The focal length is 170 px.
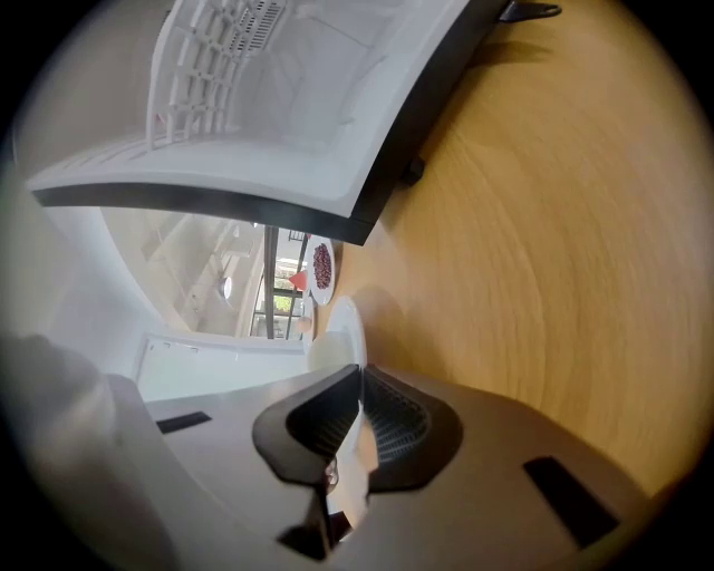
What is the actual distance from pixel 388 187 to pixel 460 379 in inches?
4.79

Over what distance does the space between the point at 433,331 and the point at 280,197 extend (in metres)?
0.122

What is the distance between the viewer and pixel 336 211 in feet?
0.342

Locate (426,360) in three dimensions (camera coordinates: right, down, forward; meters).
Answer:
(0.040, 0.047, 0.096)

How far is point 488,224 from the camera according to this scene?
0.071 meters

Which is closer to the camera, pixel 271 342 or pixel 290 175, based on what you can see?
pixel 290 175

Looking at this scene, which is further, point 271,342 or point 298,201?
point 271,342

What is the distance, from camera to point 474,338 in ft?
0.236

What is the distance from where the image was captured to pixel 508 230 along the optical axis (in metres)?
0.061

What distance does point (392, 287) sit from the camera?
0.137 meters

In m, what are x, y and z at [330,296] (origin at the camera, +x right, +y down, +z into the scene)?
(-0.050, 0.018, 0.273)

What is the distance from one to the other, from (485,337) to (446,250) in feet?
0.173

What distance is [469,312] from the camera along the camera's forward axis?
0.077 metres

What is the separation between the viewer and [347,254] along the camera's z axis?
0.239 metres

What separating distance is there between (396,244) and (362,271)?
0.062 m

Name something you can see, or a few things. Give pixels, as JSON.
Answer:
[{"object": "plate", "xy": [339, 334]}]

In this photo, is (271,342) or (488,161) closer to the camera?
(488,161)

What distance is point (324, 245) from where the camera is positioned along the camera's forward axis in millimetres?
283
